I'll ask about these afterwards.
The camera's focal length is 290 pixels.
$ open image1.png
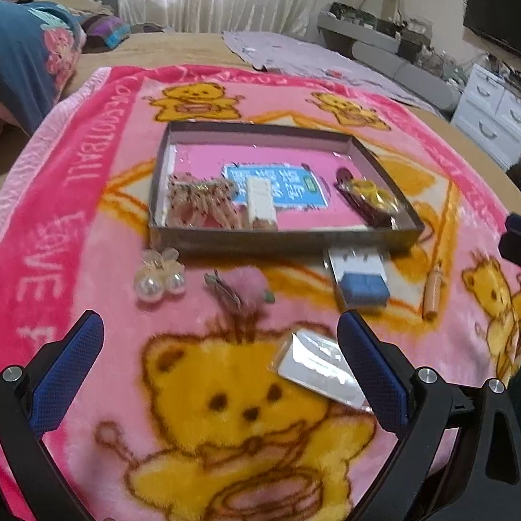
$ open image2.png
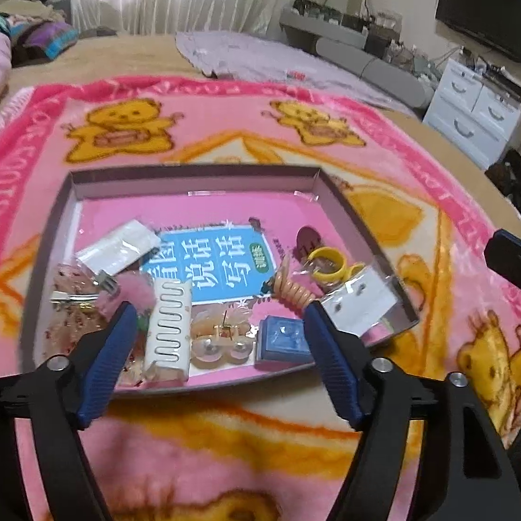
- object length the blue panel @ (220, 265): 12 cm
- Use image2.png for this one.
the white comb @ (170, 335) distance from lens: 17 cm
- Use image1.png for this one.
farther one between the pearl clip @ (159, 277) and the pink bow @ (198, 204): the pink bow
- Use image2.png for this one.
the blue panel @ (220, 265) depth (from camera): 26 cm
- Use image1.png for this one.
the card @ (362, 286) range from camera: 22 cm
